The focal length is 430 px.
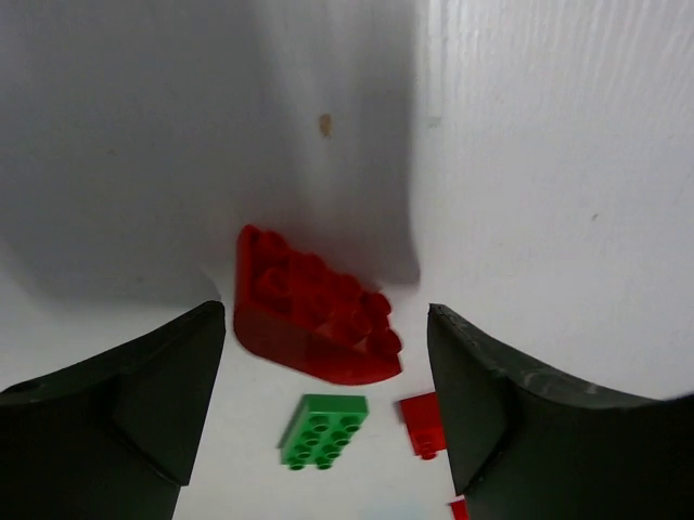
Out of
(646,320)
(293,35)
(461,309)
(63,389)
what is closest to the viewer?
(63,389)

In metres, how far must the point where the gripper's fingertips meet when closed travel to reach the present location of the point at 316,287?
0.020

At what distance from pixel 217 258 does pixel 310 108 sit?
58mm

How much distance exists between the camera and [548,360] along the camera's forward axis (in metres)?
0.215

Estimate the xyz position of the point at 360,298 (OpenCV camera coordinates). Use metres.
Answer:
(0.007, 0.012, 0.147)

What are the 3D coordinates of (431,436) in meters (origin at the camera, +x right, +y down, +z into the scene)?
(0.047, 0.088, 0.218)

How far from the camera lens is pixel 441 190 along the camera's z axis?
130 mm

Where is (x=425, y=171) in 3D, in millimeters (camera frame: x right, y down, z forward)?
(25, -27, 125)

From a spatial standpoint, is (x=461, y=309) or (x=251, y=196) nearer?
(x=251, y=196)

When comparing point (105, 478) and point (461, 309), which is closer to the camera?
point (105, 478)

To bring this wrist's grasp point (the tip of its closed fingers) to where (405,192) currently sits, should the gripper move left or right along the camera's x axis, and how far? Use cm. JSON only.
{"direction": "right", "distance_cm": 2.5}

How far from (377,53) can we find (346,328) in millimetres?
77

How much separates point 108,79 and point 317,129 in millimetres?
49

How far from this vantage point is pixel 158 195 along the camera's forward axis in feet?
0.387

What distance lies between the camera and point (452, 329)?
115 millimetres

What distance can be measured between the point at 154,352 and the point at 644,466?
9.1 centimetres

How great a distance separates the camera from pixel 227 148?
111 millimetres

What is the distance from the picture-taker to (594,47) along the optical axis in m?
0.105

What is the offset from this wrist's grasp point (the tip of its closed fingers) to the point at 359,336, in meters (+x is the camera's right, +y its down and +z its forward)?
(0.012, 0.006, -0.017)

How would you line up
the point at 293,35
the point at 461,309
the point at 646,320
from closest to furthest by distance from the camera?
1. the point at 293,35
2. the point at 461,309
3. the point at 646,320

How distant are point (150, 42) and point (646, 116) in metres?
0.134

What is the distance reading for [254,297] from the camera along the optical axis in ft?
0.378

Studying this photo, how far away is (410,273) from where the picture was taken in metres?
0.155

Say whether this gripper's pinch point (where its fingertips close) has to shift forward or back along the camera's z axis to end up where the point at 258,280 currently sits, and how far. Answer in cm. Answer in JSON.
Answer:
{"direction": "back", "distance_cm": 3.2}

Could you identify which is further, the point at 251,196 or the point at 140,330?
the point at 140,330

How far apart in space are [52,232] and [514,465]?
130 millimetres

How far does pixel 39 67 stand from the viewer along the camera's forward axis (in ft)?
0.301
